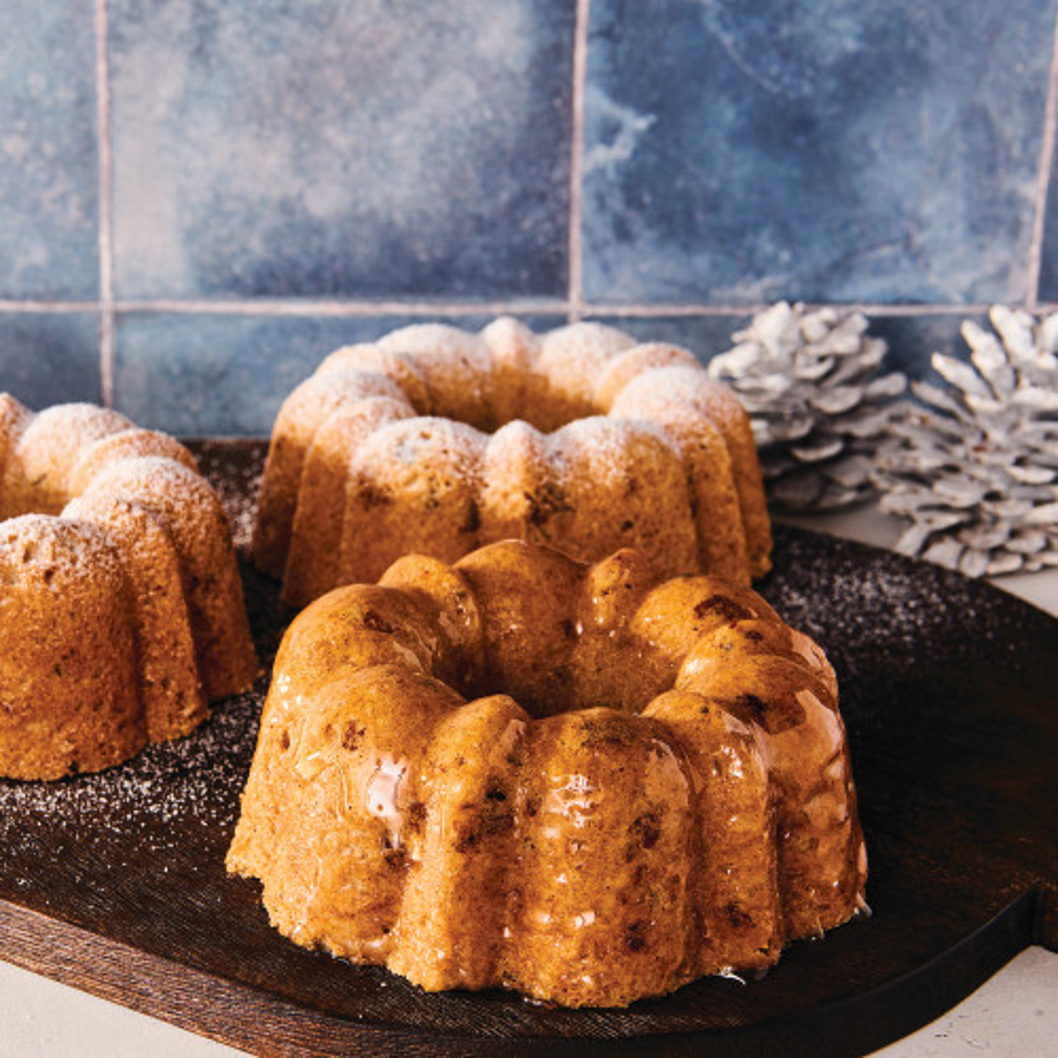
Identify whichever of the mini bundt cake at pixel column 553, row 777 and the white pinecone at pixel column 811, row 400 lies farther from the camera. white pinecone
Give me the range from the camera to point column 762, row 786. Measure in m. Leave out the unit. 0.384
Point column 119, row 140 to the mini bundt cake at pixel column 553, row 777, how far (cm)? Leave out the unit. 32.8
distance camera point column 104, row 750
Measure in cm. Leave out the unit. 43.7
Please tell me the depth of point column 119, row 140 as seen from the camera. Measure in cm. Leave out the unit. 63.6
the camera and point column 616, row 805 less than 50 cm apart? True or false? true
